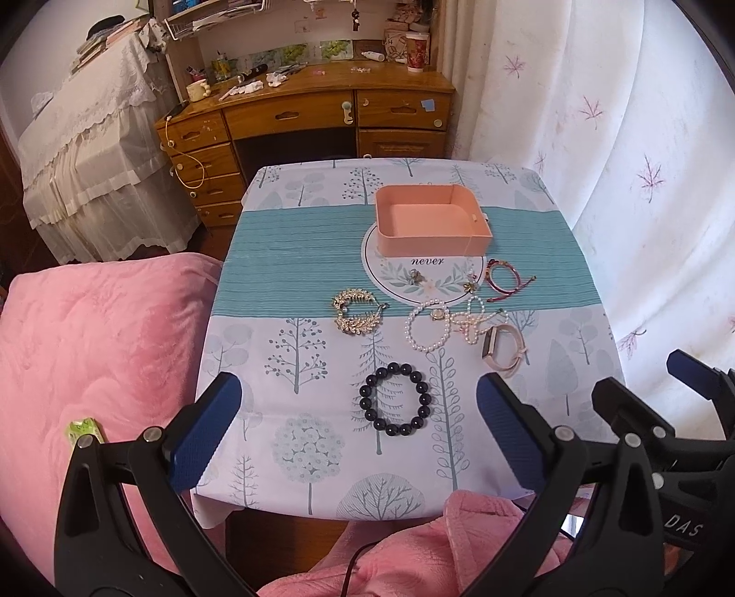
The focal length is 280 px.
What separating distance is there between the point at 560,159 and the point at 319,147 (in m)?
0.864

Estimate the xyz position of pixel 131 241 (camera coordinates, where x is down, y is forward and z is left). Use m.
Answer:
(-0.272, 1.235, 1.335)

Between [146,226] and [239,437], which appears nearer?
[239,437]

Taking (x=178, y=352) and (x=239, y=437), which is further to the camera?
(x=178, y=352)

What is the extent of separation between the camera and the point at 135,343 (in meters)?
0.506

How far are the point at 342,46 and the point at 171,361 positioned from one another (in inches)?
58.46

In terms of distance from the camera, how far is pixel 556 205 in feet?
1.678

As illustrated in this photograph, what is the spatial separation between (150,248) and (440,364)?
5.342 feet

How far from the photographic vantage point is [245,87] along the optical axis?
0.809 m

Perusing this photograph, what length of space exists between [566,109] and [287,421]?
2.444ft

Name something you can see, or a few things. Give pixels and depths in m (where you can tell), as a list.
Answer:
- wooden desk [313, 115]: 0.874 m
- dark bead bracelet [396, 404]
- gold leaf bracelet [356, 311]
- small table [294, 285]: 0.425 m
- empty pink box [432, 221]: 0.487 m
- white curtain [643, 161]

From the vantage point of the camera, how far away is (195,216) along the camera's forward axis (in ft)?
4.310

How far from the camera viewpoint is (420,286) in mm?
415

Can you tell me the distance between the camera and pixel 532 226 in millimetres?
479

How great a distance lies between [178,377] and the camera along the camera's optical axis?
511 millimetres

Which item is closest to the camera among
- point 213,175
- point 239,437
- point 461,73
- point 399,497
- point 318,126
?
point 399,497

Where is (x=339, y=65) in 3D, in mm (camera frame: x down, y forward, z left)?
(-989, 965, 89)

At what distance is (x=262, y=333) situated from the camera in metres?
0.383
